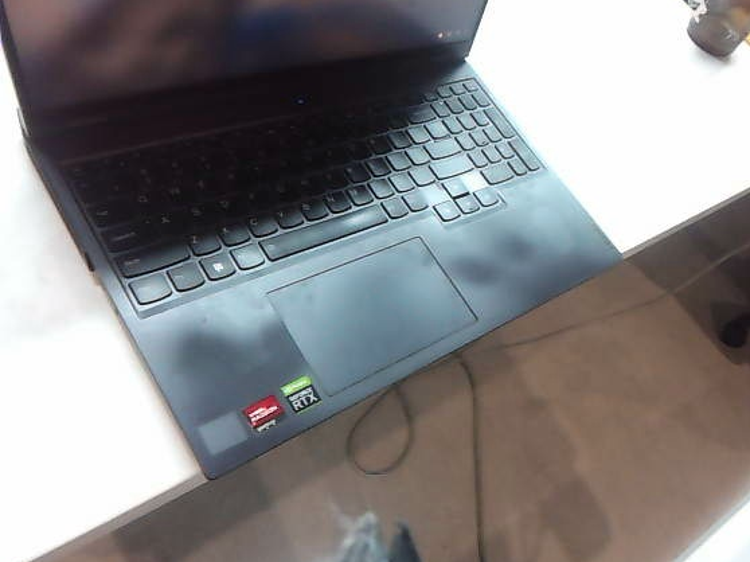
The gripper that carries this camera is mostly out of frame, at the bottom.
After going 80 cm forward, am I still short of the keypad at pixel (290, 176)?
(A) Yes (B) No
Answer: (B)
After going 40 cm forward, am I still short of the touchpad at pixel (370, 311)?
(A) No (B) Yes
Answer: (A)
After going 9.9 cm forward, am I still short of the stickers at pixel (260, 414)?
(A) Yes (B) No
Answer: (A)
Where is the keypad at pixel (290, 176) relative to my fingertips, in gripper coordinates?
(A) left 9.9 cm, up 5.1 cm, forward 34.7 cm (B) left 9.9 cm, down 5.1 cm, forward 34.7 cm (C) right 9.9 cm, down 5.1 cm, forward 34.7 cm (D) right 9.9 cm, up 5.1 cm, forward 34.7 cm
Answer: (B)
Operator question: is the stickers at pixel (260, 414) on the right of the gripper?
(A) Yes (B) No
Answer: (B)
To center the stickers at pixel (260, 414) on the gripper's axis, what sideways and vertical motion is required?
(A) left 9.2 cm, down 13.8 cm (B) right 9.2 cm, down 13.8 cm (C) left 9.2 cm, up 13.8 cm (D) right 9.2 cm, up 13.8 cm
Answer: (A)
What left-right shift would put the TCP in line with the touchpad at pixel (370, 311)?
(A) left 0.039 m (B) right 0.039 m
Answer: (A)
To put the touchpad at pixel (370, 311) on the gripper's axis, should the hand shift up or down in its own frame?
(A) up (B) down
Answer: (B)
